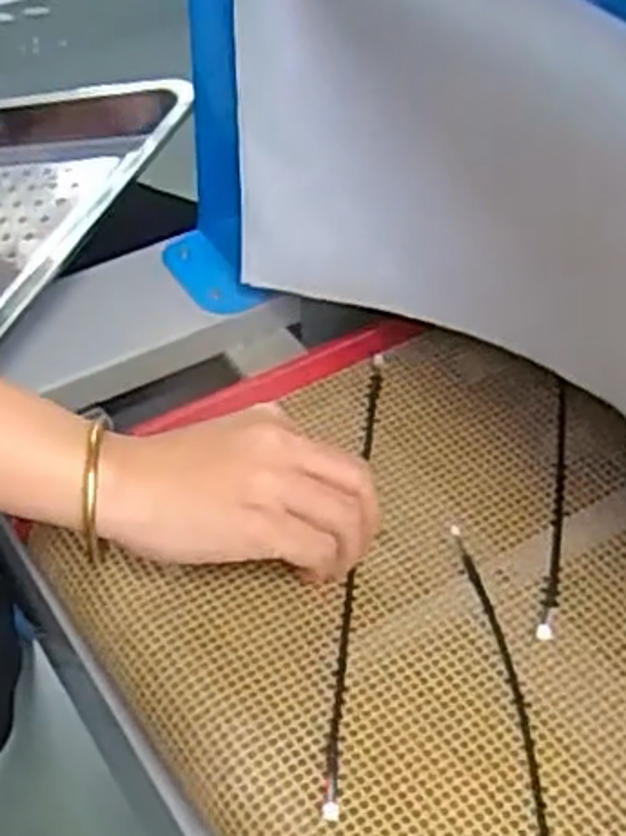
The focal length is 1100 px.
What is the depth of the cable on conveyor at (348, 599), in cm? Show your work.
Edge pixels: (374, 358), (327, 826)
Actual size: about 23.2 cm
Size in the image = sqrt((374 - 327)^2 + (826 - 358)^2) = 470 px
Depth = focal length * actual size / size in the image = 1100 * 23.2 / 470 = 54.3 cm
